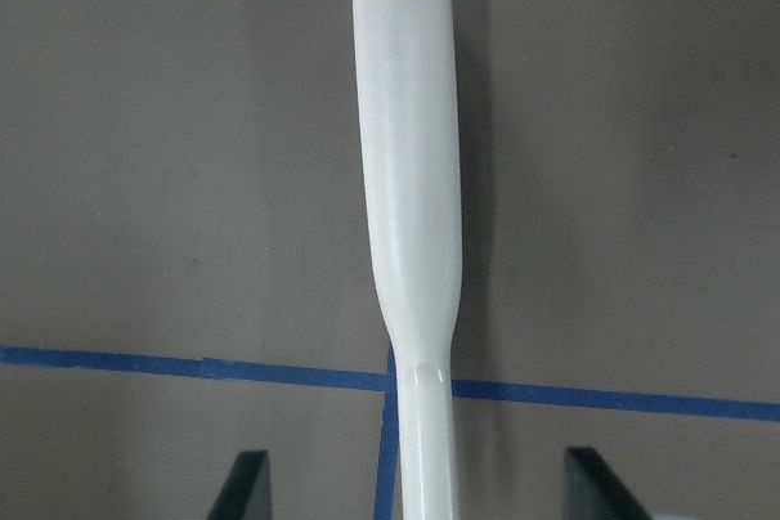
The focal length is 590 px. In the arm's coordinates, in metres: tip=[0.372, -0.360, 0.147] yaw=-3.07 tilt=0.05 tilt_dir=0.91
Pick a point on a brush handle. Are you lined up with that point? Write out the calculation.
Brush handle: pixel (403, 31)
Spot straight below the gripper: (407, 367)
Gap right in the image ≈ 0.000 m
Gap up in the image ≈ 0.134 m
Image right, in the arm's axes = (cos(yaw), sin(yaw)) = (cos(-3.07), sin(-3.07)) = (-0.997, -0.072)
Image up, in the arm's axes = (-sin(yaw), cos(yaw)) = (0.072, -0.997)
Move = gap right · image right + gap up · image up = 0.000 · (-0.997, -0.072) + 0.134 · (0.072, -0.997) = (0.010, -0.134) m
Goal = tip + move = (0.372, -0.360) + (0.010, -0.134) = (0.382, -0.494) m
Length of the move = √(0.010² + (-0.134)²) = 0.134 m
Lined up (within 0.02 m)? 0.134 ≥ 0.02, so no
